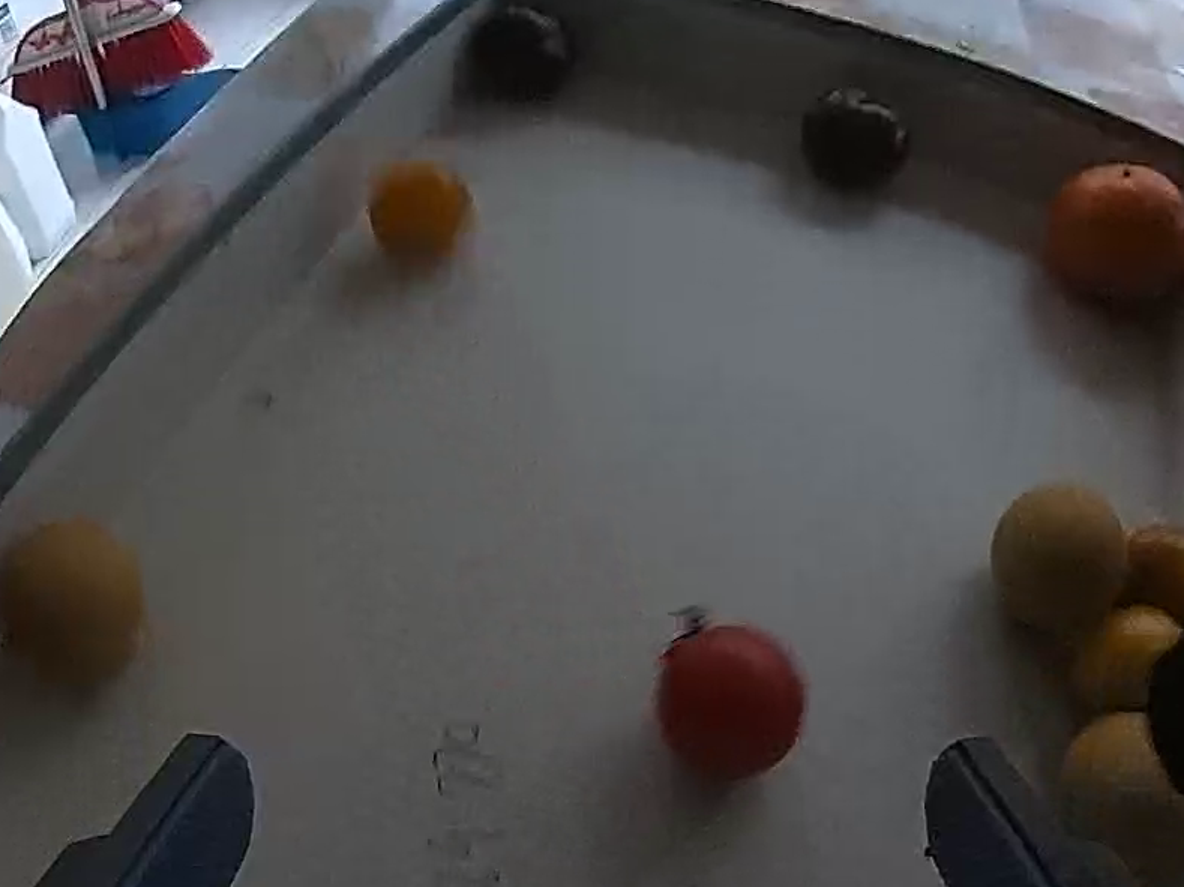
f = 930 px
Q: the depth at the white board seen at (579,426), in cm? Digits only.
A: 18.0
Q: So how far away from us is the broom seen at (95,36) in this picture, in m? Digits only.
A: 0.975
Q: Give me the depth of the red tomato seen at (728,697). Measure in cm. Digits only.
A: 12.8
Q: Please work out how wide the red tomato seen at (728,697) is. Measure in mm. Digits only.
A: 22
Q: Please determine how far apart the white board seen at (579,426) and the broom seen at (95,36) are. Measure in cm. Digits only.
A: 116.9
